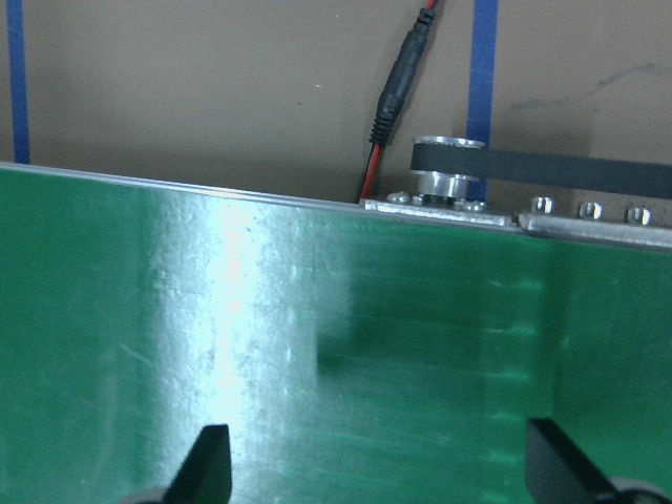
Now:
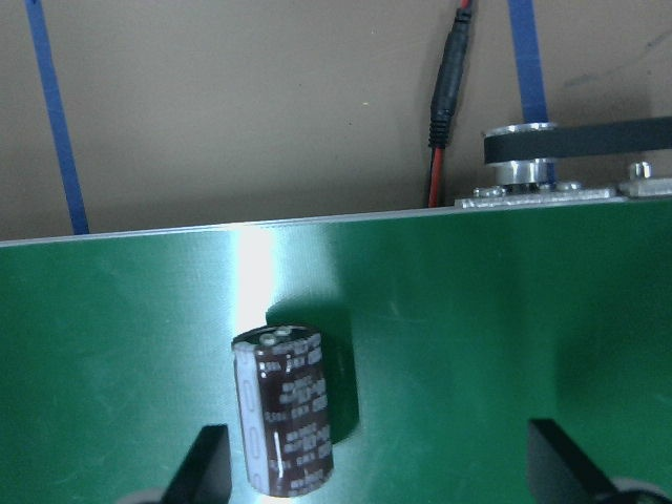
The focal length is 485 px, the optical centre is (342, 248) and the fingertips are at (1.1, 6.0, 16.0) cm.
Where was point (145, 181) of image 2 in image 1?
[92, 121]
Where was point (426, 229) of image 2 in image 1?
[326, 222]
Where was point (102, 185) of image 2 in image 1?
[49, 116]
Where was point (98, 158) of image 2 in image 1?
[49, 88]
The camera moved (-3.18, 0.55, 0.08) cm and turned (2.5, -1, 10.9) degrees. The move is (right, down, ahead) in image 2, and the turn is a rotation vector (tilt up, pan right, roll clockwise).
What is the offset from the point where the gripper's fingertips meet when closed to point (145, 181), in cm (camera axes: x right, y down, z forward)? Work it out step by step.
Same point in image 1: (92, 121)
Lens distortion: small
Corrected for the turn = (92, 121) rotated by (-2.5, 1, -10.9) degrees = (87, 192)
Shift in x = 87 - 145 = -58 px
Pixels from centre = 87 - 342 = -255 px
Depth = (focal length * move right - pixels from centre * move ahead) / shift = (485 * (-3.18) - (-255) * 0.08) / (-58) = (-1542.3 - (-20.4)) / (-58) = -1521.9 / (-58) = 26.2 cm
Right of the camera = (x - centre x) * depth / focal length = (145 - 342) * 26.2 / 485 = -10.6 cm
Down from the camera = (y - centre y) * depth / focal length = (181 - 248) * 26.2 / 485 = -3.6 cm
Offset = (right, down, depth) - fingertips = (-10.6, -3.6, 26.2) - (1.1, 6.0, 16.0) = (-11.7, -9.6, 10.2) cm
Between the fingers? no
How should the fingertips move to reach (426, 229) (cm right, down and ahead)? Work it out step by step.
Same point in image 1: (326, 222)
Lens distortion: small
Corrected for the turn = (326, 222) rotated by (-2.5, 1, -10.9) degrees = (332, 246)
Shift in x = 332 - 426 = -94 px
Pixels from centre = 332 - 342 = -10 px
Depth = (focal length * move right - pixels from centre * move ahead) / shift = (485 * (-3.18) - (-10) * 0.08) / (-94) = (-1542.3 - (-0.8)) / (-94) = -1541.5 / (-94) = 16.4 cm
Right of the camera = (x - centre x) * depth / focal length = (426 - 342) * 16.4 / 485 = 2.8 cm
Down from the camera = (y - centre y) * depth / focal length = (229 - 248) * 16.4 / 485 = -0.6 cm
Offset = (right, down, depth) - fingertips = (2.8, -0.6, 16.4) - (1.1, 6.0, 16.0) = (1.7, -6.6, 0.4) cm
Between the fingers? no
